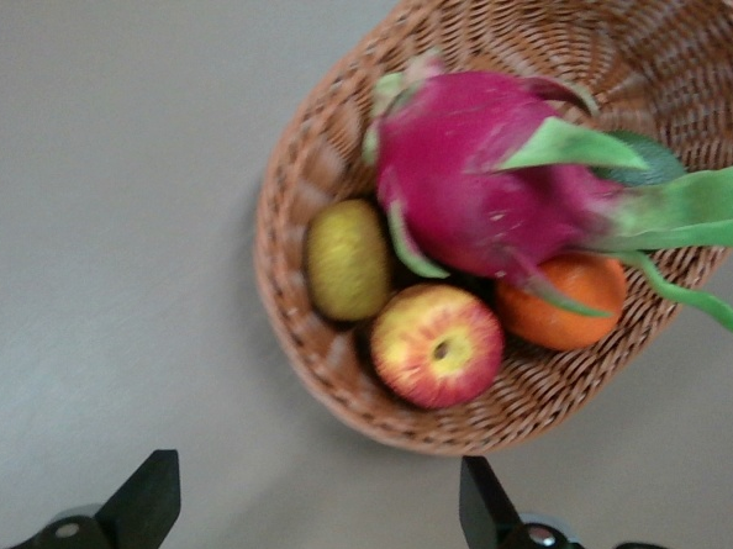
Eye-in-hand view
Q: If the dragon fruit @ (483, 185) slides left in the image, does the sideways gap between it and the kiwi @ (348, 262) get smaller?
A) no
B) yes
A: B
Q: Suppose the gripper grabbed at its current spot and missed the dragon fruit @ (483, 185); from the camera's view, was the dragon fruit @ (483, 185) to the left or right of the miss?
A) left
B) right
A: B
Q: To place a caption next to the apple @ (434, 347) outside the gap between the apple @ (434, 347) and the gripper, should it sit to the left or right of the apple @ (434, 347)?
A) left
B) right
A: B
